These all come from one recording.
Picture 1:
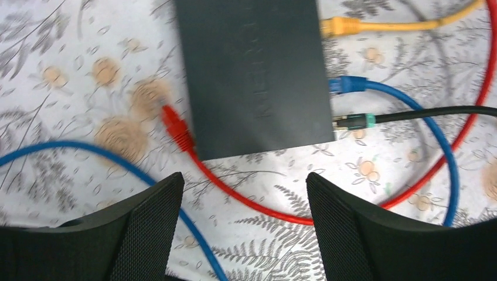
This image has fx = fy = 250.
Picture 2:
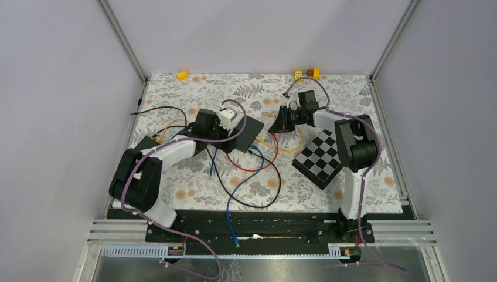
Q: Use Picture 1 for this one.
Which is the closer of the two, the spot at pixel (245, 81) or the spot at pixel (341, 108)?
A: the spot at pixel (245, 81)
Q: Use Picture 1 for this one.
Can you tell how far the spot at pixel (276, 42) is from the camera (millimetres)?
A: around 174 mm
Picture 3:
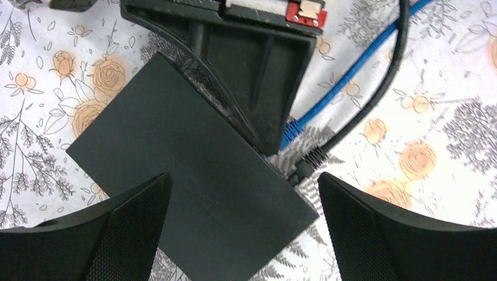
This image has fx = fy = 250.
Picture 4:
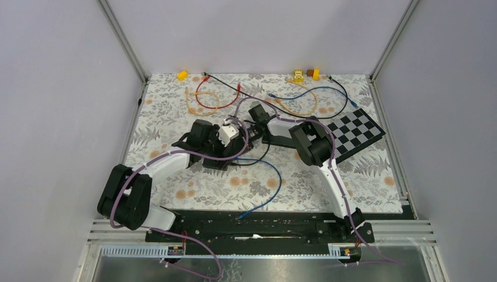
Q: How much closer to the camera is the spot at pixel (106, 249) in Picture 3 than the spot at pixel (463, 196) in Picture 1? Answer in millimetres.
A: 138 mm
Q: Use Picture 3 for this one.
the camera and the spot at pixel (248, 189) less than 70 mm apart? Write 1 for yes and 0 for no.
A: 0
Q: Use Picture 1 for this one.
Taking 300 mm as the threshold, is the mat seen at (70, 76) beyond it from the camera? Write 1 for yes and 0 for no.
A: 0
